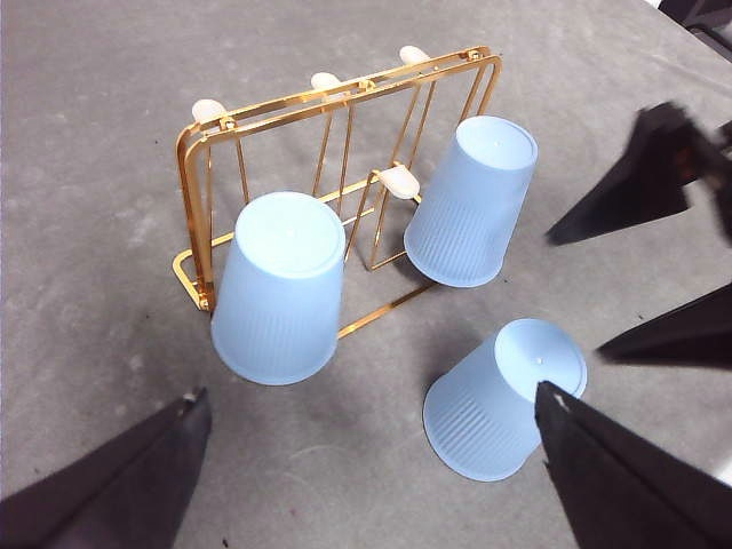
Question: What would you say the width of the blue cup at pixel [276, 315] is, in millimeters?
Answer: 65 millimeters or so.

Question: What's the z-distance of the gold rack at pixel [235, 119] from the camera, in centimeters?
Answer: I'd say 27 centimeters.

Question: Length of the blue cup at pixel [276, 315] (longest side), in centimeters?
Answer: Roughly 12 centimeters.

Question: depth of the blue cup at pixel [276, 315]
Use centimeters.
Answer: 27 centimeters or so.

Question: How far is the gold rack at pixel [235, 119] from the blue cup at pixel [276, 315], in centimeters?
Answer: It comes to 10 centimeters.

